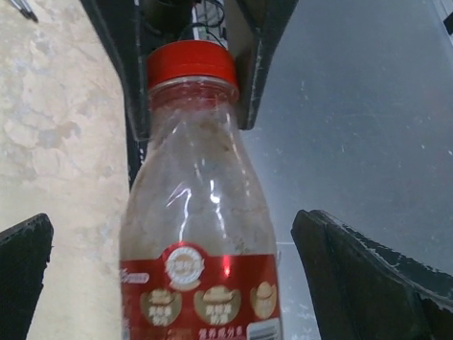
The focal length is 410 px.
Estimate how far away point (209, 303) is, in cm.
11.8
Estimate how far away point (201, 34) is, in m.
0.552
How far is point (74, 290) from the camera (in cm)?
40.3
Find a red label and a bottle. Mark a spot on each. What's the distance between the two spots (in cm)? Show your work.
Red label: at (201, 298), depth ≈ 11.8 cm
Bottle: at (198, 238), depth ≈ 12.5 cm
Gap in the image plane ≈ 1.6 cm
Depth gap = 12.5 - 11.8 = 0.7 cm
Straight-line distance = sqrt(gap in the image plane^2 + depth gap^2) = sqrt(1.6^2 + 0.7^2) = 1.7 cm
